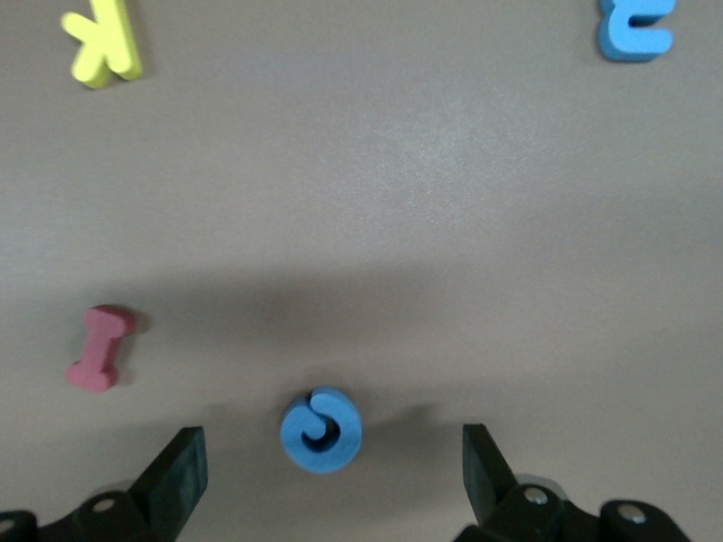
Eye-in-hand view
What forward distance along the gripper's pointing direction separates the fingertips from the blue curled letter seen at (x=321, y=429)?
Around 0.4 in to go.

